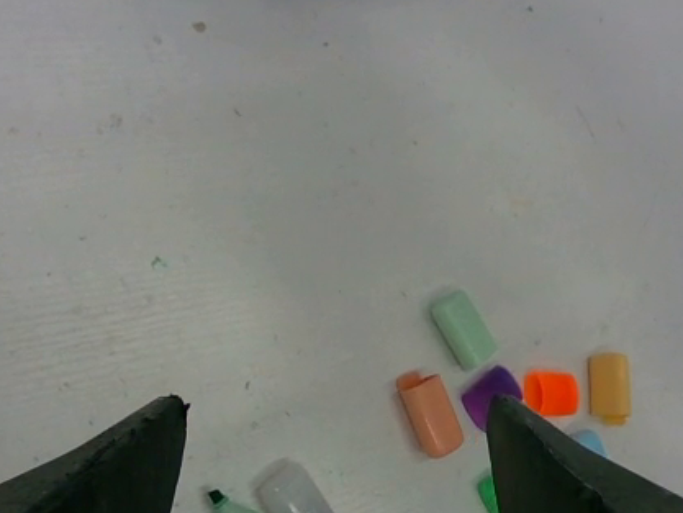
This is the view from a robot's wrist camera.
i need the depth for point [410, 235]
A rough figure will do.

36 centimeters

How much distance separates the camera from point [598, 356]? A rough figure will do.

40 centimeters

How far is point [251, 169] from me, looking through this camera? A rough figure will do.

33 centimeters

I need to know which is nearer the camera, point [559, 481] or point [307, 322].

point [559, 481]

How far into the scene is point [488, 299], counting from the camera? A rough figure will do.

38 centimeters

